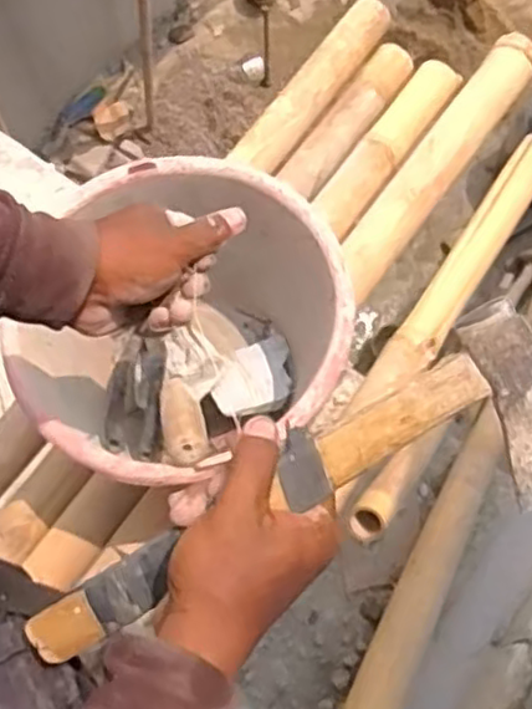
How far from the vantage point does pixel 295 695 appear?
1330mm

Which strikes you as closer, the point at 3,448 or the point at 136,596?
the point at 136,596

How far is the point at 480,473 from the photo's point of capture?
128.5 centimetres

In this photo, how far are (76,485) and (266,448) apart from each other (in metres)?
0.448

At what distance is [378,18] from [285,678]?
103.1cm

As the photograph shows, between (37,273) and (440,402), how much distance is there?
0.756 ft

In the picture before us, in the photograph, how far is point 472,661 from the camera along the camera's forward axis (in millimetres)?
1075

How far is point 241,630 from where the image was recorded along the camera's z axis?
38.0 cm

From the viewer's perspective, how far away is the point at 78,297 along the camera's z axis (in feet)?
1.512

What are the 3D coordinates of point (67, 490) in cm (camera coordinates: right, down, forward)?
(-20.4, 13.9, 80.5)

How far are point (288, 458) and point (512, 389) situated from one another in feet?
0.386

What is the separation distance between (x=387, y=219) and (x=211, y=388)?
0.297 metres

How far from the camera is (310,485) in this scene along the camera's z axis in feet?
1.345

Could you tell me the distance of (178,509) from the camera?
0.422 m

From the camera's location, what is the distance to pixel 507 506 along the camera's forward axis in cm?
143.1

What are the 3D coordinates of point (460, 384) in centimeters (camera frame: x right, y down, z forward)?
(9.6, 1.5, 39.4)

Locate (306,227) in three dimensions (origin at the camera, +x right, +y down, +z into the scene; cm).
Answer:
(3.4, -10.9, 67.4)

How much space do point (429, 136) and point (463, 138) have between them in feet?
0.126

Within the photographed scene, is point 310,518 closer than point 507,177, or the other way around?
point 310,518

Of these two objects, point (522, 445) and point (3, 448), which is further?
point (3, 448)

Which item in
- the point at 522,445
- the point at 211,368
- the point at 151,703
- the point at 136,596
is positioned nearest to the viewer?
the point at 151,703

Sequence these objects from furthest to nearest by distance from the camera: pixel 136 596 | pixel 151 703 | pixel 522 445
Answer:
pixel 136 596
pixel 522 445
pixel 151 703

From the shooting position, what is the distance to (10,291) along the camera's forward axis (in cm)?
44.0
